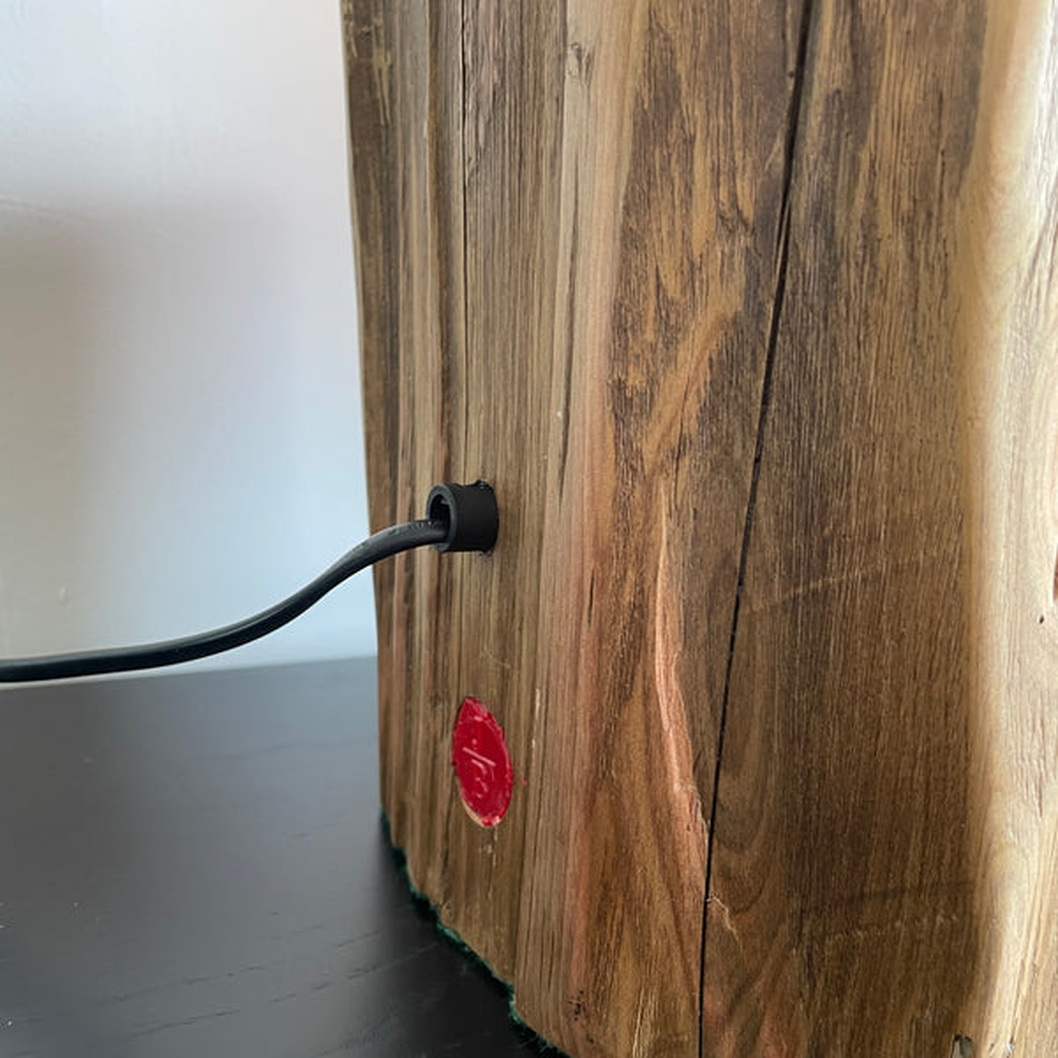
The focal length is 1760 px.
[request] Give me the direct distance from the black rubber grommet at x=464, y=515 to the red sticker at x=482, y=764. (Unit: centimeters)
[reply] 5 centimetres
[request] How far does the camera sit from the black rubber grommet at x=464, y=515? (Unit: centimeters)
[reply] 34 centimetres
